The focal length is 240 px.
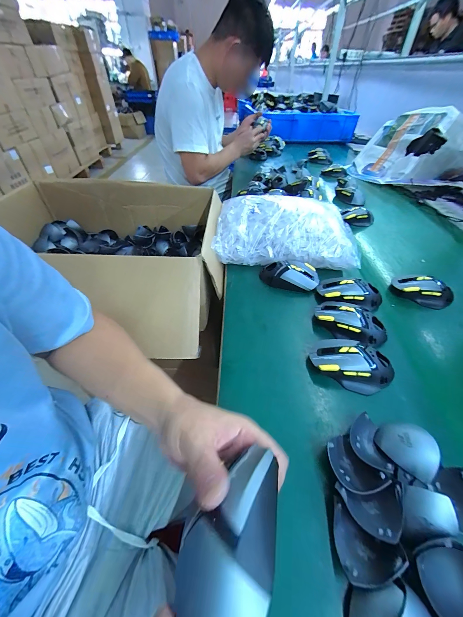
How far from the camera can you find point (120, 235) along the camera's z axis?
2.556ft

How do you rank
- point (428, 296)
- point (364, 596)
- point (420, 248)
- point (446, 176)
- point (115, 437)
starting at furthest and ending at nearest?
1. point (446, 176)
2. point (420, 248)
3. point (428, 296)
4. point (115, 437)
5. point (364, 596)

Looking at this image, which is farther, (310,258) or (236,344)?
(310,258)

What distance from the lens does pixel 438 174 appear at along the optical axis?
90.6 centimetres

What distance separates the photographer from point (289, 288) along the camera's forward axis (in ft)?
1.60

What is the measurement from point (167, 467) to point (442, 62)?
6.014ft

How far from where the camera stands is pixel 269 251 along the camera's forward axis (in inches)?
20.55

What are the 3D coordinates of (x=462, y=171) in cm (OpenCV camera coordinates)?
(86.1, -51.1, 86.6)

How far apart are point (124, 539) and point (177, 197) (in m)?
0.72

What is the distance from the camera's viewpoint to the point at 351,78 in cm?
171.4

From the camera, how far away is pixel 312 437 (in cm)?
30.8

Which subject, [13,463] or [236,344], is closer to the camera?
[13,463]

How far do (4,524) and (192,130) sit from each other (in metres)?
1.07

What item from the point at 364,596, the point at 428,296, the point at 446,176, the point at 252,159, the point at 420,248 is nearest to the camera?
the point at 364,596

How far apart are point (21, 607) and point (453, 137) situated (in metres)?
1.48

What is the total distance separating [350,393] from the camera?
0.34 meters

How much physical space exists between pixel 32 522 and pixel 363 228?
0.86 meters

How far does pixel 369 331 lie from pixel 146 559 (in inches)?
17.95

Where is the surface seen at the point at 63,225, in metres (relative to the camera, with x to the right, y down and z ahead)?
(-0.486, -0.242, 0.714)

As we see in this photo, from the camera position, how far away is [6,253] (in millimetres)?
236

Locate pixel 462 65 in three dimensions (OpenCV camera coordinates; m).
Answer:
(0.925, -0.976, 0.924)

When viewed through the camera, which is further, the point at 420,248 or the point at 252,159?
the point at 252,159

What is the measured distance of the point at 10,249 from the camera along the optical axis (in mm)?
241
